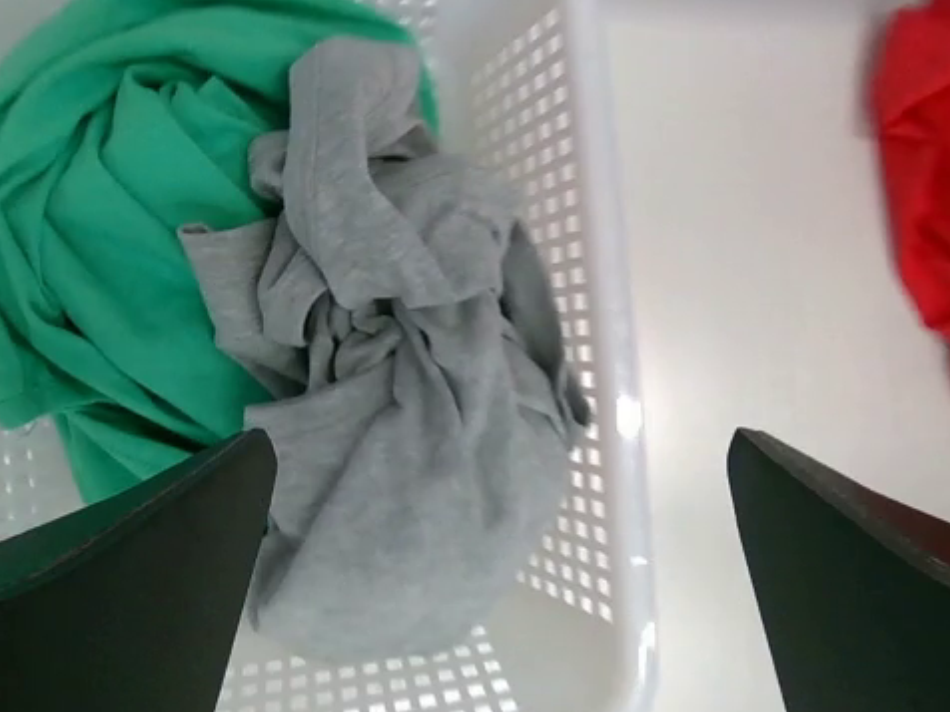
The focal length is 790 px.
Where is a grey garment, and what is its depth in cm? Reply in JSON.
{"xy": [390, 312], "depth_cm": 28.5}
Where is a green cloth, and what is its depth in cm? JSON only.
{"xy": [110, 128], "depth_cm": 27.0}
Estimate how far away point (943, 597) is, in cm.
7.7
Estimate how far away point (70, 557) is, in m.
0.085
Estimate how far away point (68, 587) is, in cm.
8.1
